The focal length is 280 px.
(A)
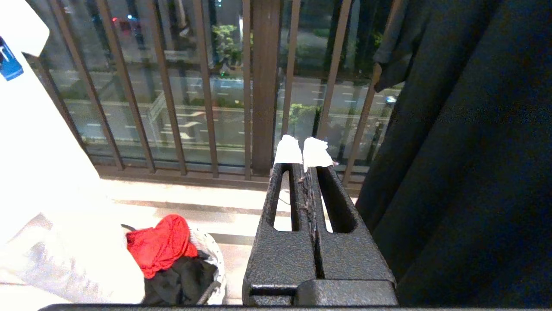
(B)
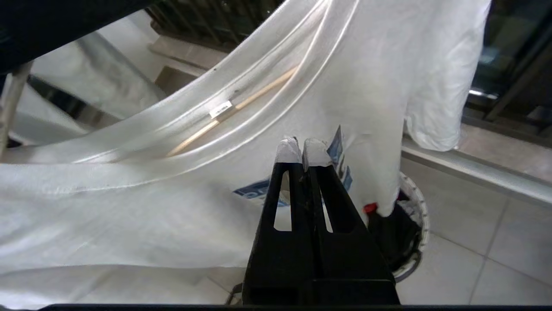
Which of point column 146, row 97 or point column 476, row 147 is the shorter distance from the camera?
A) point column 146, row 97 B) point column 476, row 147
B) point column 476, row 147

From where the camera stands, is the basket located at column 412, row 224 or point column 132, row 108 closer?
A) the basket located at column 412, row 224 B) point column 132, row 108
A) the basket located at column 412, row 224

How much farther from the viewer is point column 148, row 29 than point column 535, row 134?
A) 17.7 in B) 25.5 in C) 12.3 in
B) 25.5 in

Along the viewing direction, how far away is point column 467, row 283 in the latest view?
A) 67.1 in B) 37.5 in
B) 37.5 in

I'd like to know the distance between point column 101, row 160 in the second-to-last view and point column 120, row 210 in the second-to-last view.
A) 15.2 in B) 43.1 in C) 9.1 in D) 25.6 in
C) 9.1 in

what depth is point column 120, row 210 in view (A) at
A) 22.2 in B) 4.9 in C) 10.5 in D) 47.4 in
D) 47.4 in

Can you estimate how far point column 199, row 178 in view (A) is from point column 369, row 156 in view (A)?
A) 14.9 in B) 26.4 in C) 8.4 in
B) 26.4 in

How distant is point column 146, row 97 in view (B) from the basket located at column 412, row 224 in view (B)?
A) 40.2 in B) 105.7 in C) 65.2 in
A) 40.2 in

